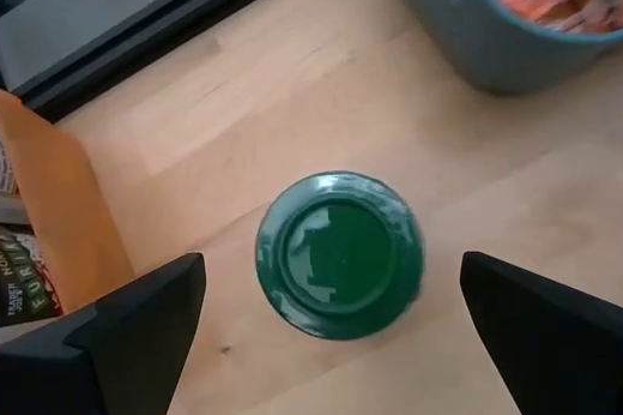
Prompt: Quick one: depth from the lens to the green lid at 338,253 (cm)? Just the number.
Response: 10.1

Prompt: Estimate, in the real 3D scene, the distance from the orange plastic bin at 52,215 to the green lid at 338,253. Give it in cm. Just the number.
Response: 14.7

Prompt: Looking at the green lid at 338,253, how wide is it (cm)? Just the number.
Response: 4.4

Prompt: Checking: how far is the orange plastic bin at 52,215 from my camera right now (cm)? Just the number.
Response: 18.0

